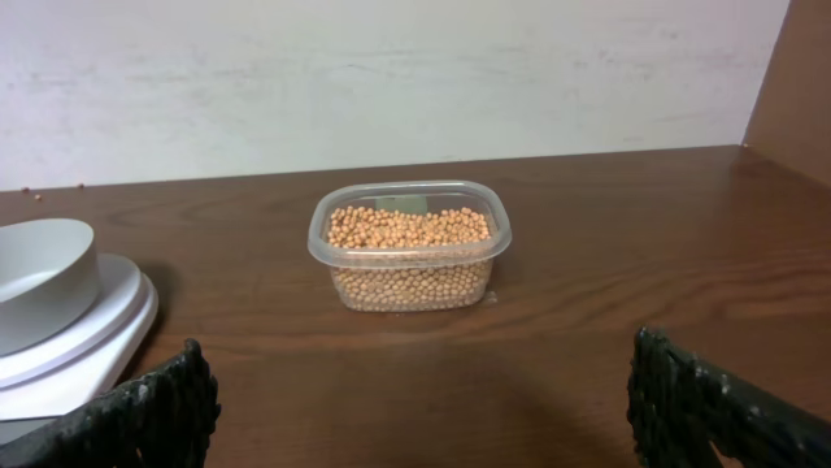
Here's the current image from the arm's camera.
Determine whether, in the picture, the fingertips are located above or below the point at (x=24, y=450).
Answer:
above
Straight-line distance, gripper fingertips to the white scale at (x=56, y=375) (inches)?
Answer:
12.0
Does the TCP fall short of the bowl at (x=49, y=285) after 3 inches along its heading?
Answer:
yes
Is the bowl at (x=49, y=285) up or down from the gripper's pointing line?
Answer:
down
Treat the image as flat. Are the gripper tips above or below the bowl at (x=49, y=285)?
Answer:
below
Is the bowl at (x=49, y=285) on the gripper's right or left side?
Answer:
left
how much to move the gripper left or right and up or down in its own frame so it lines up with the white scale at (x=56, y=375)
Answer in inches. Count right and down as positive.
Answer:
[-9.4, 5.2]
